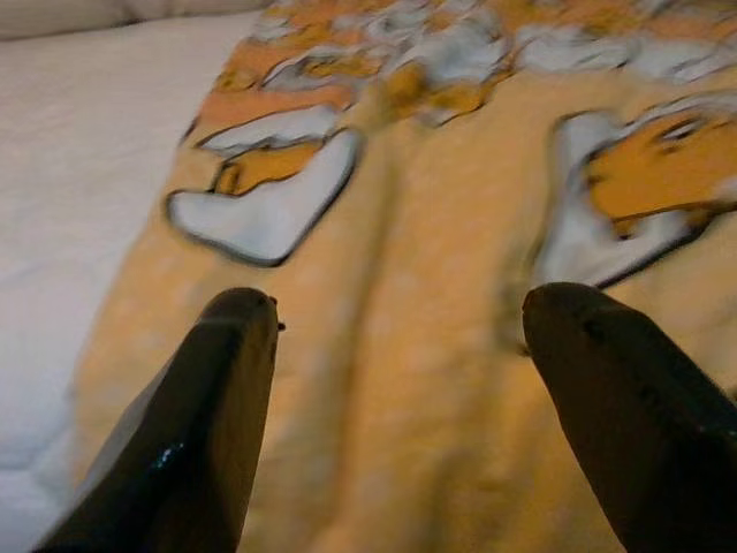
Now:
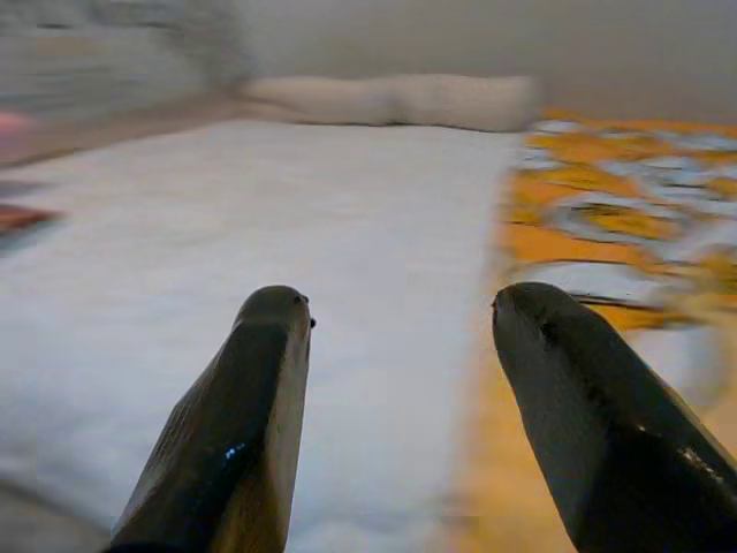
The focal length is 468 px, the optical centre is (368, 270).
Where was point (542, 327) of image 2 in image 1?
on the gripper
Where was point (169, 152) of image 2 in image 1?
out of view
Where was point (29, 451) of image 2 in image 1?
out of view
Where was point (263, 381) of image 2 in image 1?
on the gripper
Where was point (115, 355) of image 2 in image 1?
out of view
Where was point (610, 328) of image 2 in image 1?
on the gripper
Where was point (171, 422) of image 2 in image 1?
on the gripper
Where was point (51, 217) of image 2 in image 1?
out of view
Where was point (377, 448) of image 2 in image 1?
[91, 323]
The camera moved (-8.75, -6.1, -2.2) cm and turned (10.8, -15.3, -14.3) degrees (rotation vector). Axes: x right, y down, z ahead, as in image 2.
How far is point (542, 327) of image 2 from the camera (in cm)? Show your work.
Match in image 1: it moves with the camera, so can't triangulate
Depth by eye ≈ 7.9 cm
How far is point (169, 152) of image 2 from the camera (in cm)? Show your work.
Match in image 1: out of view, so can't triangulate
Depth by eye ≈ 97.4 cm
